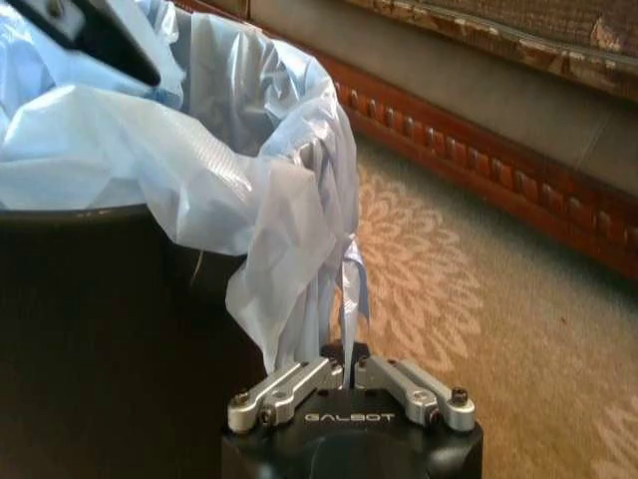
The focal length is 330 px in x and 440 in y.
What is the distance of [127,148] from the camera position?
0.325 feet

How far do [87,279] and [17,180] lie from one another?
0.094 feet

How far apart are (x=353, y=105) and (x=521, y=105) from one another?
11.44 inches

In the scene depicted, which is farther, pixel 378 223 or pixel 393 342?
pixel 378 223

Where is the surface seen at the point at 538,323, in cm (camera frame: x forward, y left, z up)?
(50.8, -34.3, -9.4)

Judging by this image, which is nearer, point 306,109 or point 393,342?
point 306,109

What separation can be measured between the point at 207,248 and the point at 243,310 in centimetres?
2.3

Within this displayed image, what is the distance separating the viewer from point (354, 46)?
0.61 m

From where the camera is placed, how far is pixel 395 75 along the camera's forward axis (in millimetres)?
593

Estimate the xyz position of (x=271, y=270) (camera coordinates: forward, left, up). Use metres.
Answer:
(0.123, 0.019, -0.008)

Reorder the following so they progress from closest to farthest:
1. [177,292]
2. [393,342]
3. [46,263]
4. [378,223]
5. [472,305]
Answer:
[46,263]
[177,292]
[393,342]
[472,305]
[378,223]

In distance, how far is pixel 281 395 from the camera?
0.11 metres

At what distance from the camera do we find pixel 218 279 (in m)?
0.12

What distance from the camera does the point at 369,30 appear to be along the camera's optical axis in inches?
23.24

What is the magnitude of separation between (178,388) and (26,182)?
76mm

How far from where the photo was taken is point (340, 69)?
0.64 m

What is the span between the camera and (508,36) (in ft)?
1.35

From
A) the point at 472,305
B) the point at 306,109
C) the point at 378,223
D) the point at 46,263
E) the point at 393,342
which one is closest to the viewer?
the point at 46,263

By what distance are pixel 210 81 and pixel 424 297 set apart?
387 mm

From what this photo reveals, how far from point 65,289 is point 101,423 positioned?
5.0cm

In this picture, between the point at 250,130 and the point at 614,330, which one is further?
the point at 614,330

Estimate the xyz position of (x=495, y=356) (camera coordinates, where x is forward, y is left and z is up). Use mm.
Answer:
(452, -244, -118)

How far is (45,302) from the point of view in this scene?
0.10 m
